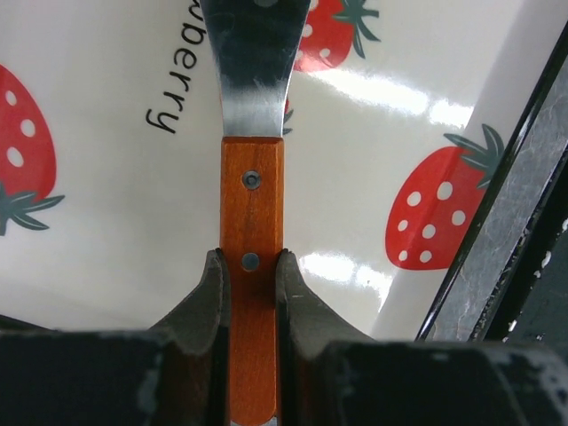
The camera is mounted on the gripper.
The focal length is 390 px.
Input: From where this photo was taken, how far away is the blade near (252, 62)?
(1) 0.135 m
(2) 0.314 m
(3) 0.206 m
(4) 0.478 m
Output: 1
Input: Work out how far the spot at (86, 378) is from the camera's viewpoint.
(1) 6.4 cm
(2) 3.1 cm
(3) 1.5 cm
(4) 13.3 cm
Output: 2
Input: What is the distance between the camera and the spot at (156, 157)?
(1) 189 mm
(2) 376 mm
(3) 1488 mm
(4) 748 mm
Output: 1
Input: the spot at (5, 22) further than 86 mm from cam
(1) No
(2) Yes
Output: 2
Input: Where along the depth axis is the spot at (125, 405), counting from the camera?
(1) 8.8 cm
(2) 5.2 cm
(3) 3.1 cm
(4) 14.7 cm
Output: 3
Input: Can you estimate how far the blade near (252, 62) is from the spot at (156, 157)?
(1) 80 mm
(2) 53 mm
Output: 1
